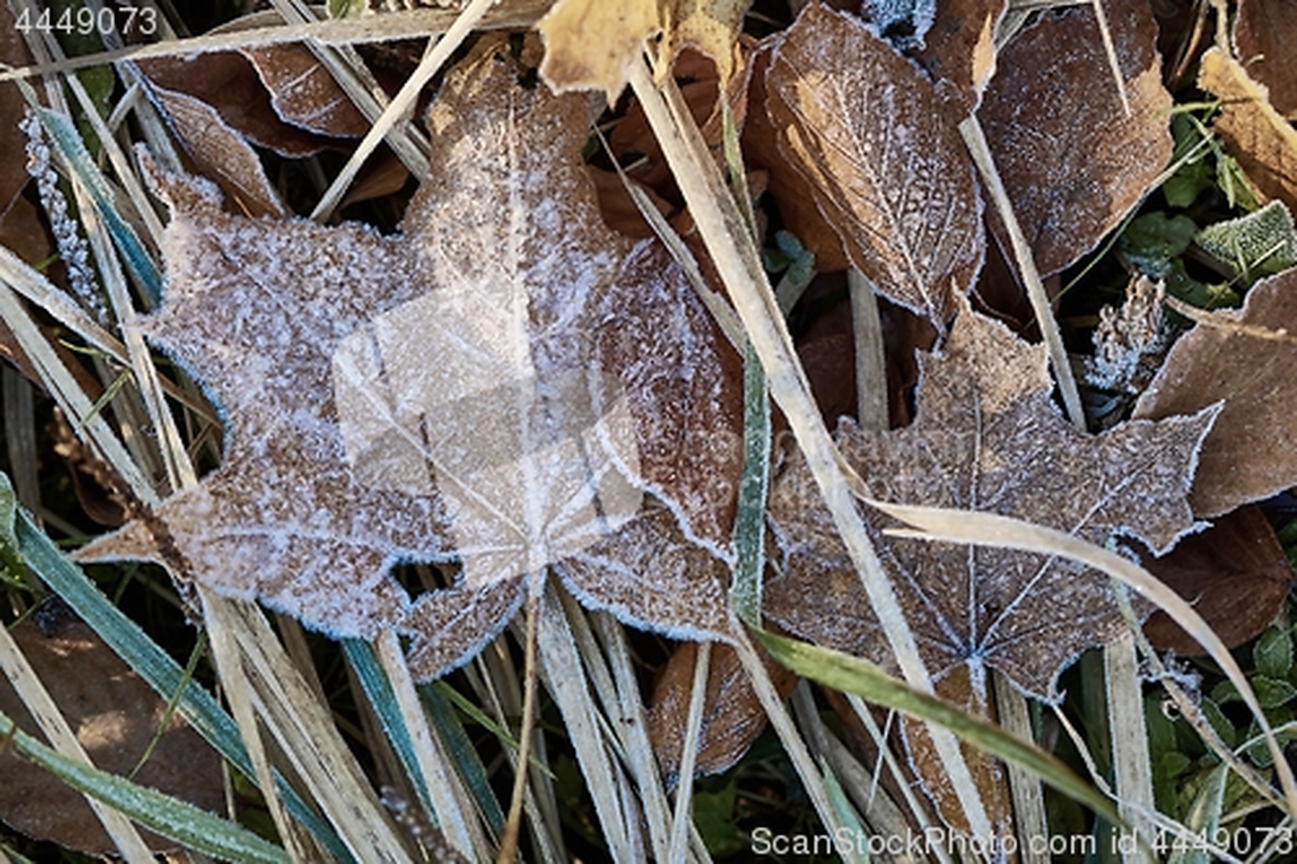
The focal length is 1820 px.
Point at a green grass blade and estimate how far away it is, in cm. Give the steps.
Location: (929, 712)
Endpoints: (753, 631), (1121, 823)
Apparent size = √((1121 − 753)² + (823 − 631)²) = 415 px
Actual size ≈ 7.0 cm
Depth = focal length × actual size / apparent size = 1820 × 7.0 / 415 = 30.7 cm
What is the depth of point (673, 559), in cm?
33.7
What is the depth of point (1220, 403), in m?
0.332
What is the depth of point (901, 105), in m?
0.338
